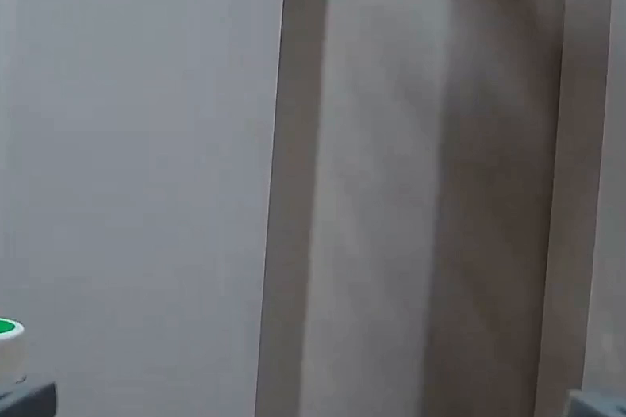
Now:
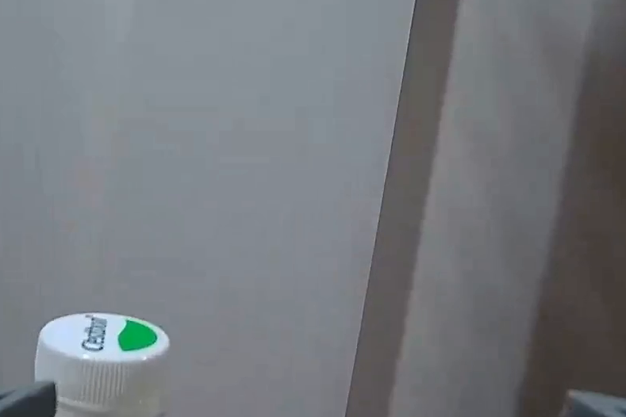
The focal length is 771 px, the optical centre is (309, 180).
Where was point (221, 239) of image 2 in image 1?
[116, 304]
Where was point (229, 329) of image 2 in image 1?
[131, 390]
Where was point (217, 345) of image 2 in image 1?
[121, 406]
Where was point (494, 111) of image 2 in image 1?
[365, 159]
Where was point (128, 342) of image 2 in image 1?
out of view
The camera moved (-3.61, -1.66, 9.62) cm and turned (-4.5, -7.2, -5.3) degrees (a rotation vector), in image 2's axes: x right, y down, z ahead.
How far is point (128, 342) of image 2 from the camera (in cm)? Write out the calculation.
Same point in image 1: out of view, so can't triangulate
Estimated depth ≈ 18.8 cm
